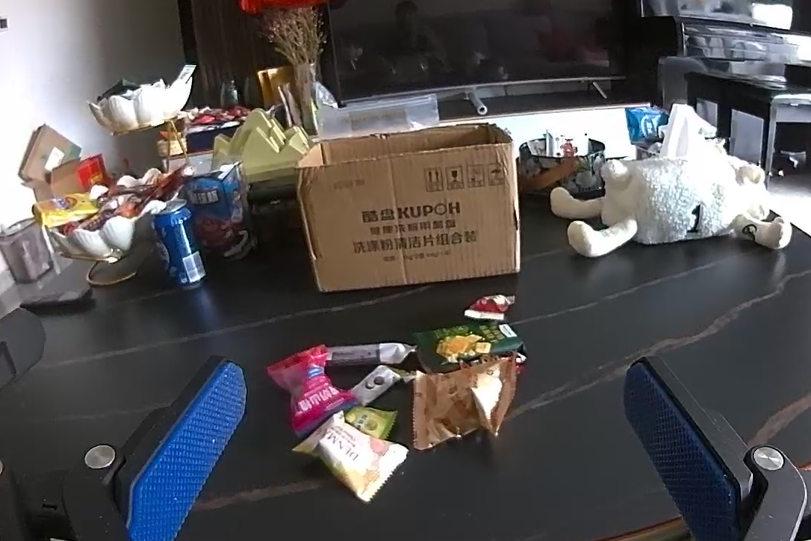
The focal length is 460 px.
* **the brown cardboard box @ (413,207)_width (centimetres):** 22.9
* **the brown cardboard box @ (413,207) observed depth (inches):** 18.8
